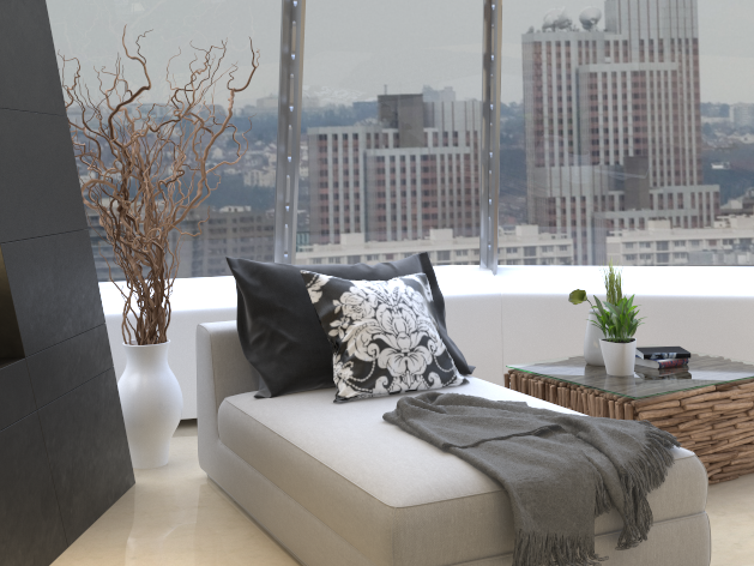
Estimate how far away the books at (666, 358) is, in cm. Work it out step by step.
Opposite edges: (635, 357), (690, 357)
Physical size ≈ 25.9 cm
Size in the image = 690 − 635 = 55 px
Focal length ≈ 1060 px
Distance = focal length × physical size ÷ size in the image = 1060 × 25.9 ÷ 55 = 499.2 cm
